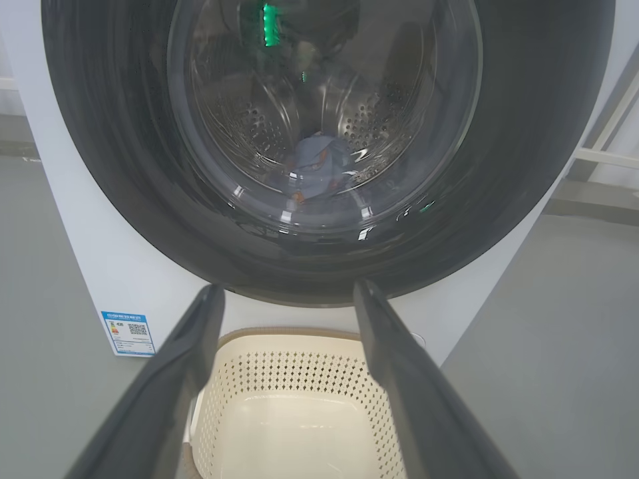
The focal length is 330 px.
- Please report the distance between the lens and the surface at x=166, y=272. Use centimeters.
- Maybe 41.9 centimeters.
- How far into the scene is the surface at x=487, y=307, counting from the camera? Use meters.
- Maybe 0.753 meters.
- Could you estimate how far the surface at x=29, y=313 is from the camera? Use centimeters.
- It's 57.6 centimeters away.
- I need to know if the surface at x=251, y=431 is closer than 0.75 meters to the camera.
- yes
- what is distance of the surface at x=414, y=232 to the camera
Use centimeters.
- I'd estimate 36.8 centimeters.
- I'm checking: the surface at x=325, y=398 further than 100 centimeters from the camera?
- no
